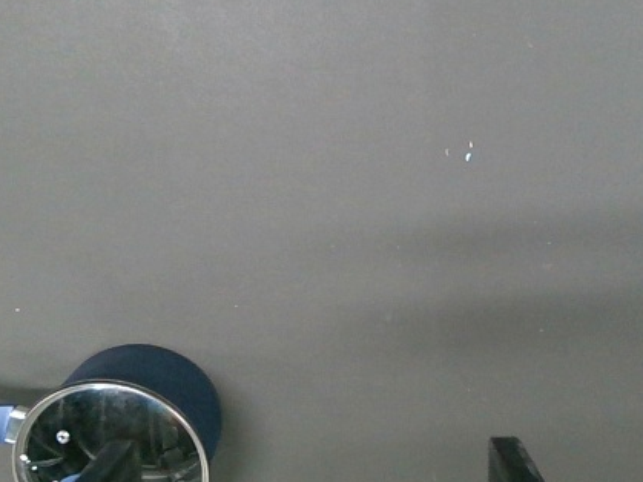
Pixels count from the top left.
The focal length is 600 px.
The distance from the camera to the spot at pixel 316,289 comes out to 55.7 cm.
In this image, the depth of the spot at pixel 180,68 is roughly 51.3 cm.
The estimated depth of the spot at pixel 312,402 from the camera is 58.8 cm.
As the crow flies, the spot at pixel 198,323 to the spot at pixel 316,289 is 11.8 cm.
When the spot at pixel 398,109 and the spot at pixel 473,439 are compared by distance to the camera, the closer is the spot at pixel 398,109.
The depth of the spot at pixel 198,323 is 57.2 cm.
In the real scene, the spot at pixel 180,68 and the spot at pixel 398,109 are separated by 18.9 cm, point to point.
